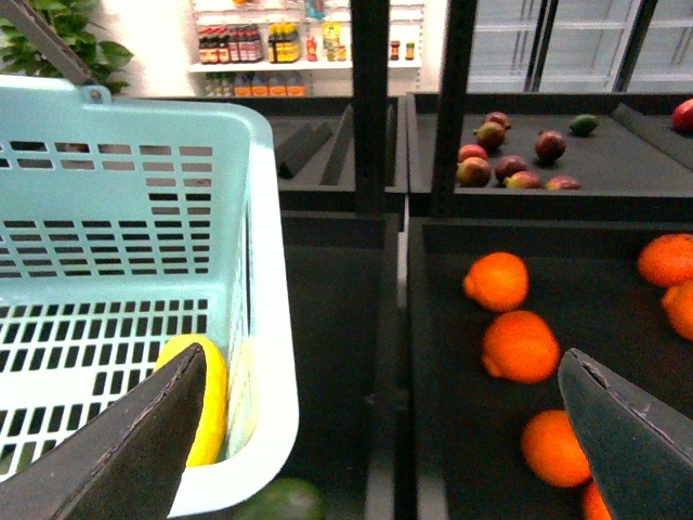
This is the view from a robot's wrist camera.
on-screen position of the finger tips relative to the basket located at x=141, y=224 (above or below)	below
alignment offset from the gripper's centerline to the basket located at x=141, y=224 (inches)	left: 7.6, down: 3.6
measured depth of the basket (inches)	15.1
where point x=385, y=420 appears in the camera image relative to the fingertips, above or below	below
